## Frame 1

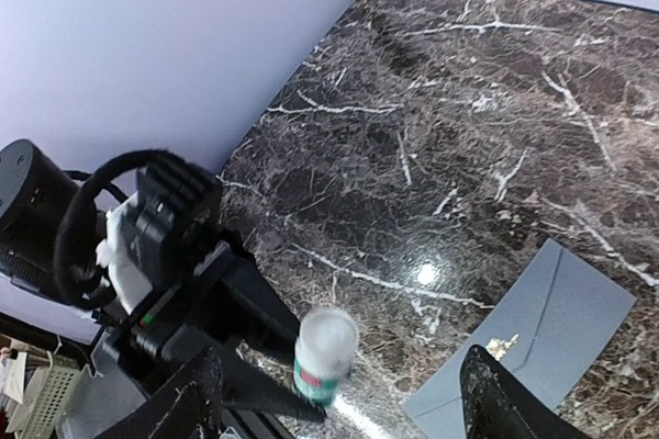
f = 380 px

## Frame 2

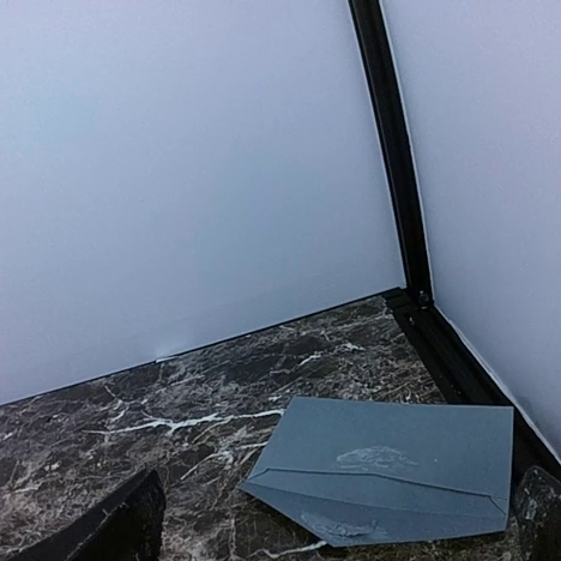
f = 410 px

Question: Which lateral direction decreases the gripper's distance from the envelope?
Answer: right

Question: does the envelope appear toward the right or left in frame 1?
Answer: right

